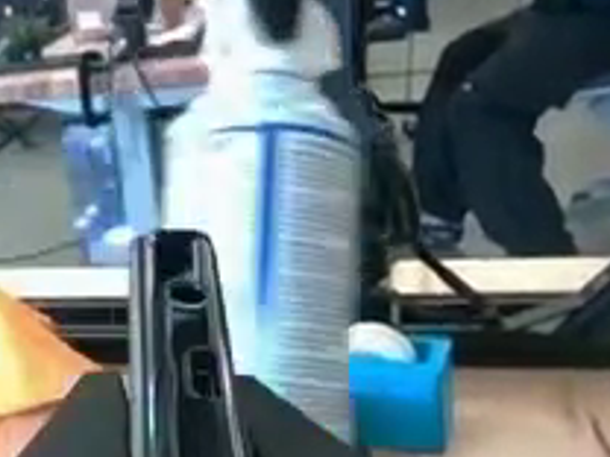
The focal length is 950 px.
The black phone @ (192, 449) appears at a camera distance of 86 millimetres.
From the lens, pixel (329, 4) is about 370 millimetres away.
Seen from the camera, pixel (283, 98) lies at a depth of 362 millimetres.
